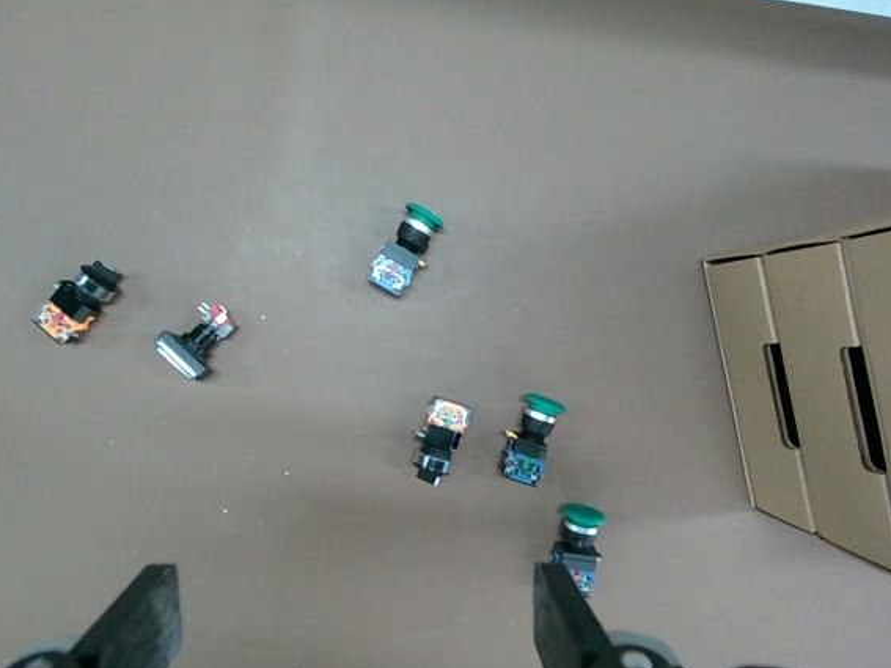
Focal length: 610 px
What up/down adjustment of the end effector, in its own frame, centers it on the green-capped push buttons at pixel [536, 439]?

down: 5.2 centimeters

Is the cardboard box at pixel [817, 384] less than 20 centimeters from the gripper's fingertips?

no

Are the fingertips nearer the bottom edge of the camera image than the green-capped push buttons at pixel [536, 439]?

yes

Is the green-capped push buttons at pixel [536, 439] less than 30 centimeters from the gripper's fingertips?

no

